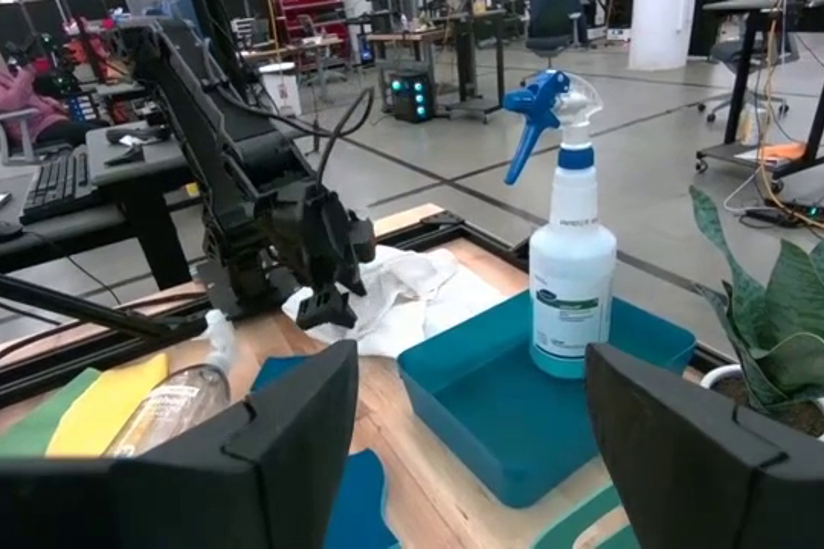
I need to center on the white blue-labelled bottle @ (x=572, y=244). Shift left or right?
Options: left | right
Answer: right
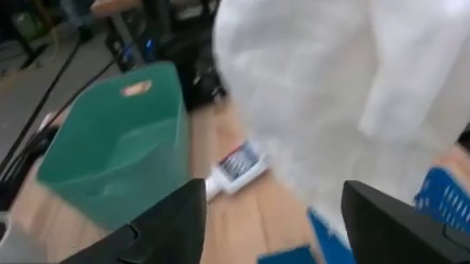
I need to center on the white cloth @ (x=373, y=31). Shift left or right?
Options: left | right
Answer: right
